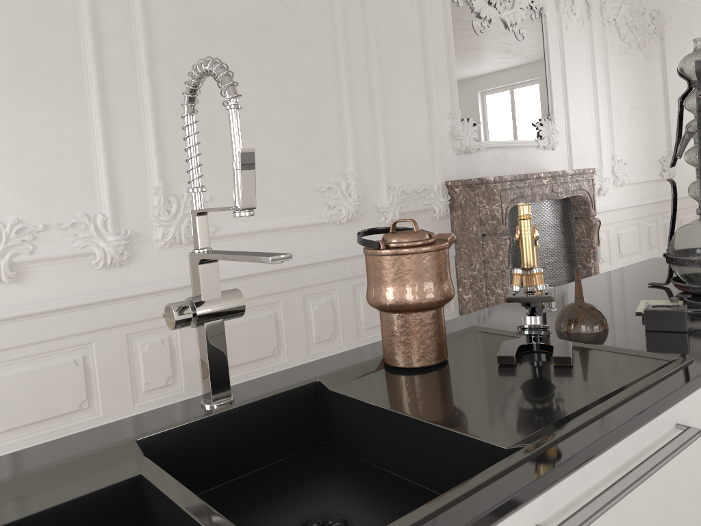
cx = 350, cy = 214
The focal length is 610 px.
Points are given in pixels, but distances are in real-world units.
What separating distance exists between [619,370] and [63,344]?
283cm

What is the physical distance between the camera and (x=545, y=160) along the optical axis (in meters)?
5.85

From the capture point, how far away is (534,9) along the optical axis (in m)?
5.80

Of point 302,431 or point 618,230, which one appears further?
point 618,230

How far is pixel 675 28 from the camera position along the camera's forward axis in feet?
25.5

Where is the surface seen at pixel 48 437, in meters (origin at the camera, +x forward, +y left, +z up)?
(3.03, 1.51, -1.11)

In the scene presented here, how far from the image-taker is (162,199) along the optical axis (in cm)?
340

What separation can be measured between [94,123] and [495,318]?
8.32ft

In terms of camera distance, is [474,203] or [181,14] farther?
[474,203]

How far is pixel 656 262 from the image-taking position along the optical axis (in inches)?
83.2

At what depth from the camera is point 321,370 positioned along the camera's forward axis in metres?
1.19

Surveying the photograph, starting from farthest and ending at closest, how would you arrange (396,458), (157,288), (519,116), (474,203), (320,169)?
(519,116) → (474,203) → (320,169) → (157,288) → (396,458)

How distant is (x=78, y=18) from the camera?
3178mm

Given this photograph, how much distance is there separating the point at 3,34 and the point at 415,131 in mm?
2848

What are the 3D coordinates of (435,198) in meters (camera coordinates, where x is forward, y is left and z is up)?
(4.81, -0.68, 0.13)

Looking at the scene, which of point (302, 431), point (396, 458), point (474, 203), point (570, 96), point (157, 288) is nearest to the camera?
point (396, 458)

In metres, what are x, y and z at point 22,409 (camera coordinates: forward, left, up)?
(2.95, 1.60, -0.95)

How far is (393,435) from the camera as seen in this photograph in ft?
3.18

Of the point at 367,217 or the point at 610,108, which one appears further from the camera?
the point at 610,108

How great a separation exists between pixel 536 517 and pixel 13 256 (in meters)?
2.92

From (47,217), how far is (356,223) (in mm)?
2026

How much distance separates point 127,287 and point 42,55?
1.27 m

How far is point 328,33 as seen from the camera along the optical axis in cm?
422
